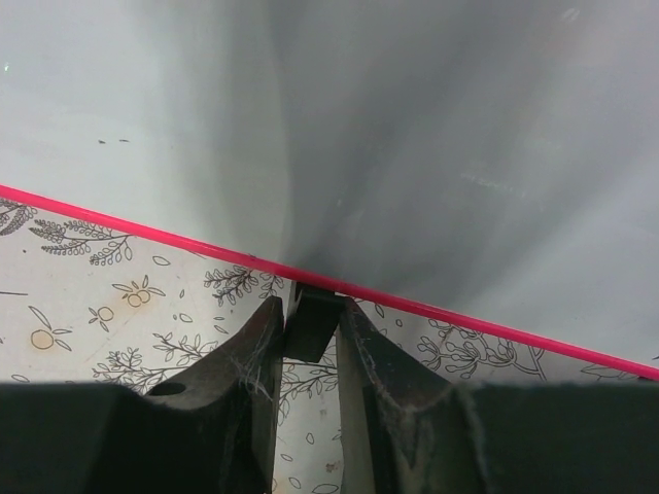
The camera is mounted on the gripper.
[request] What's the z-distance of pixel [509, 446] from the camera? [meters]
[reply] That's 0.031 meters.
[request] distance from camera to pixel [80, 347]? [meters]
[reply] Its depth is about 0.168 meters.
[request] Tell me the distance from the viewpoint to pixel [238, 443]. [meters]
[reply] About 0.072 meters from the camera.
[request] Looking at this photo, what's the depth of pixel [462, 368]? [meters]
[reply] Approximately 0.177 meters.
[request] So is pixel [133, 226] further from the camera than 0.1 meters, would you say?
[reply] Yes.
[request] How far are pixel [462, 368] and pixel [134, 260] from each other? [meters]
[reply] approx 0.133 meters
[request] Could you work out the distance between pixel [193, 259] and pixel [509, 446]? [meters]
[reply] They're about 0.148 meters apart.
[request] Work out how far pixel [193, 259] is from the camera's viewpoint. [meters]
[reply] Close to 0.164 meters.
